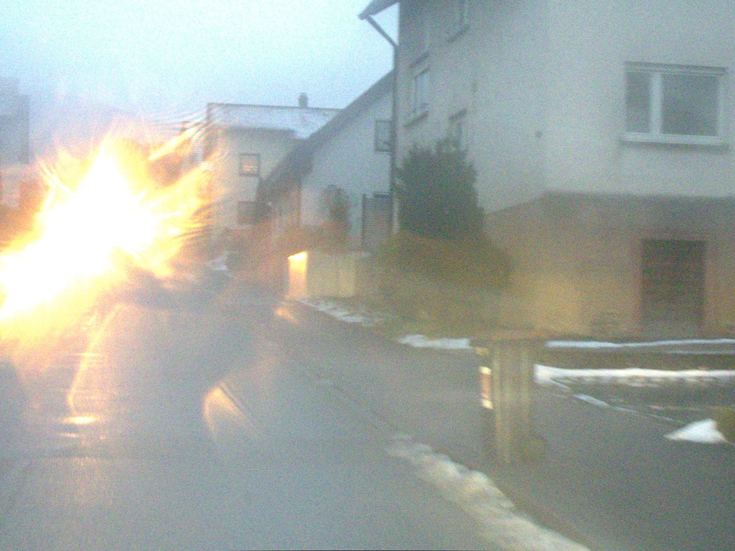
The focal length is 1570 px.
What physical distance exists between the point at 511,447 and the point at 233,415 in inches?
178

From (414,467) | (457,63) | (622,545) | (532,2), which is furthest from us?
(457,63)

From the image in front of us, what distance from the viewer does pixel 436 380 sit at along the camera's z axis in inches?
757

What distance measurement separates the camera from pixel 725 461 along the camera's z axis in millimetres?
11105

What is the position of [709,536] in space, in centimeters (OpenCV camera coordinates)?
(184, 139, 848)

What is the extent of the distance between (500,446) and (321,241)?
4085cm

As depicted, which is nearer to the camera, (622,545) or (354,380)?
(622,545)

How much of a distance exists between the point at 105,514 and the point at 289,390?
887 cm

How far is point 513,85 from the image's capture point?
29533 millimetres

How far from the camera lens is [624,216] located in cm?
2662

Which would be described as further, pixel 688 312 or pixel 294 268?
pixel 294 268

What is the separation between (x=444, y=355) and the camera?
969 inches

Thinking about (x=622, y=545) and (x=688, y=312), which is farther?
(x=688, y=312)

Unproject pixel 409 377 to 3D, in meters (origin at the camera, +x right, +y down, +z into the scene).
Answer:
(0.51, 1.25, 19.44)

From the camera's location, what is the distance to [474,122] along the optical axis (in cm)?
3324

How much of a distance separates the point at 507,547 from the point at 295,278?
41285 mm

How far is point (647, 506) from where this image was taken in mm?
9369

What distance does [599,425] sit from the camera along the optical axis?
47.3 ft

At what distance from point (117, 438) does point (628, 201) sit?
15015mm

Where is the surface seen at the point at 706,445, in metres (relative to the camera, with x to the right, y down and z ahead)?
(2.70, 1.34, 12.58)

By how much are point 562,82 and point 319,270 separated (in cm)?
1805

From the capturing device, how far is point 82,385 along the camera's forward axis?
18.2 meters

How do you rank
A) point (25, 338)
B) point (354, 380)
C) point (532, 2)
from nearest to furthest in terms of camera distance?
point (354, 380)
point (25, 338)
point (532, 2)
